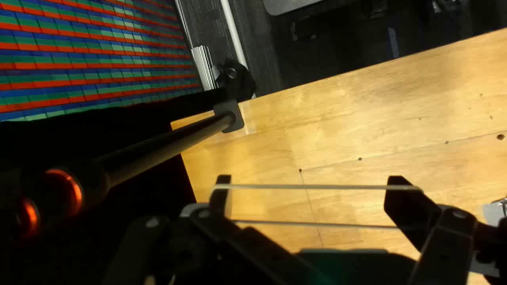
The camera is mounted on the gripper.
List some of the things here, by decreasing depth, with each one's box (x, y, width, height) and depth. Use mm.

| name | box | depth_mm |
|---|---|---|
| silver metal object | [191, 46, 25, 45] | 1264 |
| white pole | [221, 0, 27, 69] | 1248 |
| black metal pole | [97, 112, 139, 76] | 243 |

